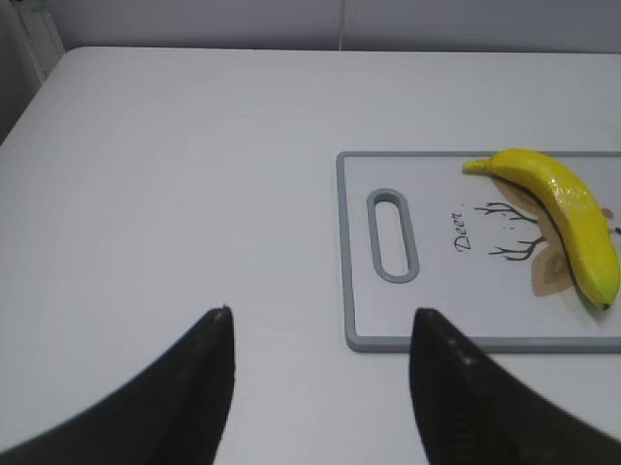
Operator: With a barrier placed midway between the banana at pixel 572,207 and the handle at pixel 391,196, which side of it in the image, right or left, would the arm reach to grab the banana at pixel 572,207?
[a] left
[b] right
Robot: [b]
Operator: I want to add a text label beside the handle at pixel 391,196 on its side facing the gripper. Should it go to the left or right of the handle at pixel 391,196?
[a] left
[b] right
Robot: [a]
